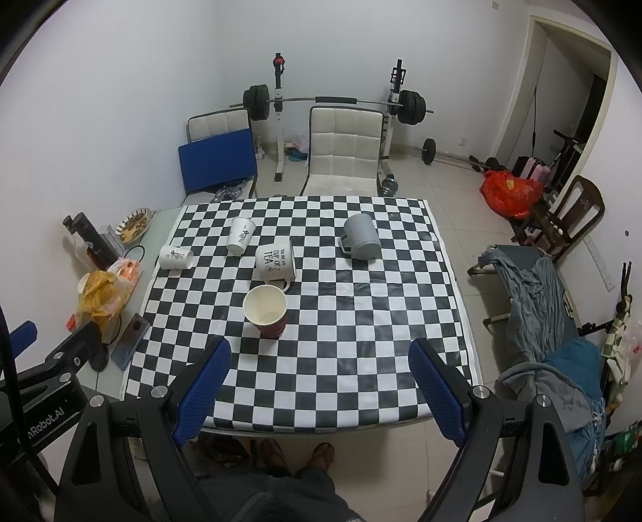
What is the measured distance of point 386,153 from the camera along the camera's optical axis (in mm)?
2172

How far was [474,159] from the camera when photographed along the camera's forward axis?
2379mm

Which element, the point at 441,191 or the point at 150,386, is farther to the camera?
the point at 441,191

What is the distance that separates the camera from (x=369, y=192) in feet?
4.395

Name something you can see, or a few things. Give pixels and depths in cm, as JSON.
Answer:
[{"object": "checkered table", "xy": [361, 341], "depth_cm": 54.8}, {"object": "grey mug", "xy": [361, 241], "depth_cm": 62.4}, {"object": "red paper cup", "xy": [267, 311], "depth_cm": 48.4}]

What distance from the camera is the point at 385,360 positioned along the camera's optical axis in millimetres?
523

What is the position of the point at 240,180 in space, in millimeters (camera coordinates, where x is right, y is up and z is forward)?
(-474, 550, 1379)

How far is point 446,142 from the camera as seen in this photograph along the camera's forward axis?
230.3 centimetres

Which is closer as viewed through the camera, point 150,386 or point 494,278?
point 150,386

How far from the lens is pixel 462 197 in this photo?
81.21 inches

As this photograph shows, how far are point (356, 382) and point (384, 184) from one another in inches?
68.95

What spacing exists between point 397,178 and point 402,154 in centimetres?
54.5

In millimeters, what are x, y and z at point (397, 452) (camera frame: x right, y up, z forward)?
(385, -882, 940)

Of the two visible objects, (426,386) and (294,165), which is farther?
(294,165)

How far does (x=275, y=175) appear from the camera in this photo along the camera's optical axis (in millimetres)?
2080

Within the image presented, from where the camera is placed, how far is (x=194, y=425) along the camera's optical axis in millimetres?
72

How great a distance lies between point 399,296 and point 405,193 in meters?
1.699

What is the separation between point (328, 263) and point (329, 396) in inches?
13.54
